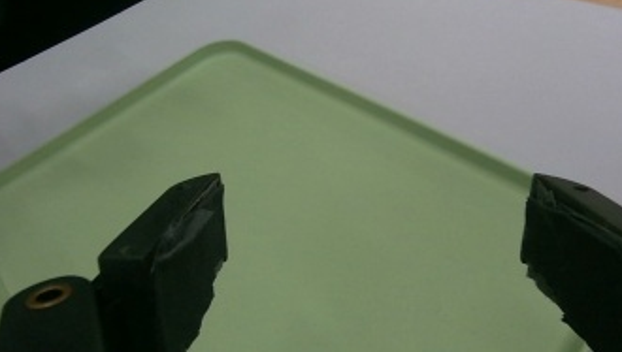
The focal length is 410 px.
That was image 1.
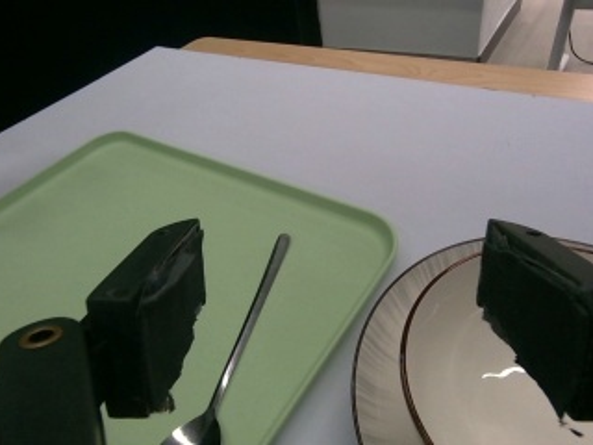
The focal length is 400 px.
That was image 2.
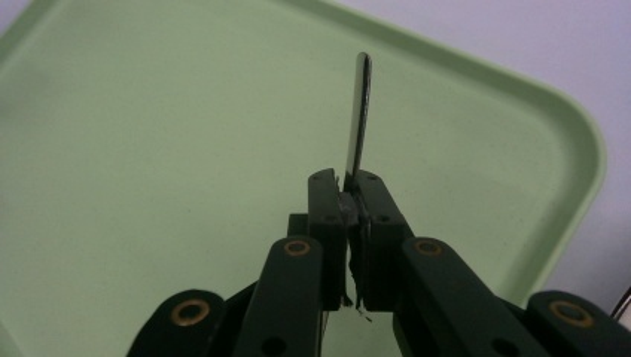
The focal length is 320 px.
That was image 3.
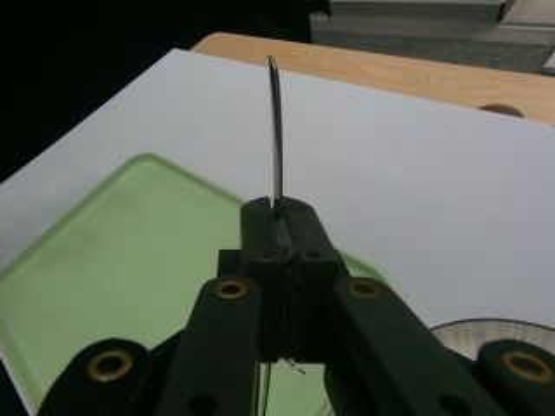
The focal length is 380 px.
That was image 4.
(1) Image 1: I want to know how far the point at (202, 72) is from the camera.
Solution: ~39.1 centimetres.
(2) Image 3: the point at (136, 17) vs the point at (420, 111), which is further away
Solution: The point at (136, 17).
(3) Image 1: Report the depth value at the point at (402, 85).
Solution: ~32.7 centimetres.
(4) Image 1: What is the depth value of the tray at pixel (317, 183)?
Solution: ~27.6 centimetres.
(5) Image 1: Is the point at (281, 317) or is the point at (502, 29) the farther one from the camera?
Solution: The point at (502, 29).
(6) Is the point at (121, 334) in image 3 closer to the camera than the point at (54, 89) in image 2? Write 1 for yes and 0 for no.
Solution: 1
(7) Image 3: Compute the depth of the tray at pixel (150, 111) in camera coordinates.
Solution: ~20.6 centimetres.
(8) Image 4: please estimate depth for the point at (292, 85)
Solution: ~52.5 centimetres.
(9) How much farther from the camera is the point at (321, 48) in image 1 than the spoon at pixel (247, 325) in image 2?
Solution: 12.0 centimetres.
